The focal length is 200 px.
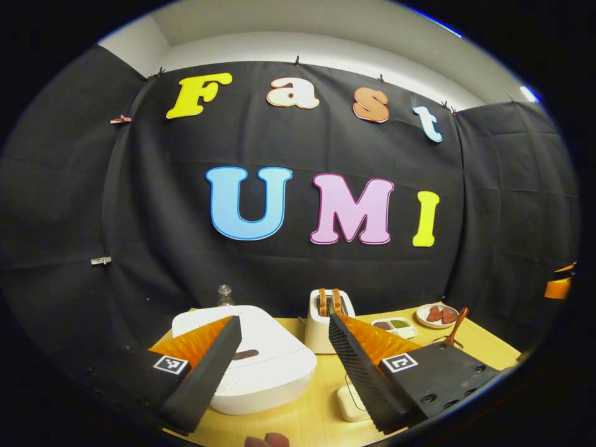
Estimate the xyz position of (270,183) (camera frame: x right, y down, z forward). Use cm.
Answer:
(-10.1, -17.4, 74.0)

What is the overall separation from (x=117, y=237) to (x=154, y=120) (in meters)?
0.654

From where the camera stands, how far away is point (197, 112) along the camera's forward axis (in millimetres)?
675

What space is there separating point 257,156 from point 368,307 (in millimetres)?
897

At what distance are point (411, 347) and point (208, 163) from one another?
833 mm

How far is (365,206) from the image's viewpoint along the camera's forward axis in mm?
793

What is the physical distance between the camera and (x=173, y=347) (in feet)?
0.247

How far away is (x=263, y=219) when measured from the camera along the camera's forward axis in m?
0.743

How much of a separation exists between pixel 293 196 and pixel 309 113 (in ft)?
1.413

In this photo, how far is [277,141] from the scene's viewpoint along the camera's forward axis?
2.413 ft

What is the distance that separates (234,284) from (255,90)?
0.986m

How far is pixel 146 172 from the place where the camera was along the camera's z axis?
64.5 cm

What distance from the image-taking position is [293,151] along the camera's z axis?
0.745m

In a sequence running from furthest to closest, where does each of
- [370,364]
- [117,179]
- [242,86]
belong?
[242,86]
[117,179]
[370,364]

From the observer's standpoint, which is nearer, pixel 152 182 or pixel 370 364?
pixel 370 364

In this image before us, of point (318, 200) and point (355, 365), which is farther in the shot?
point (318, 200)

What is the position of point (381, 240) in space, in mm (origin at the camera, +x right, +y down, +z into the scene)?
(365, 82, 810)

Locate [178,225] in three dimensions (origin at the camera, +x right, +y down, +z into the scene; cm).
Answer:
(-47.6, 0.5, 69.2)

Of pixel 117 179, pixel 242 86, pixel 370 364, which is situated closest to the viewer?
pixel 370 364

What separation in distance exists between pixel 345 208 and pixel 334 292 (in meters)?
0.387

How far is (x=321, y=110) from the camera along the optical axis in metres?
0.751

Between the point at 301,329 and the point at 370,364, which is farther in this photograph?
the point at 301,329

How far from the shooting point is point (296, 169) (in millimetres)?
750
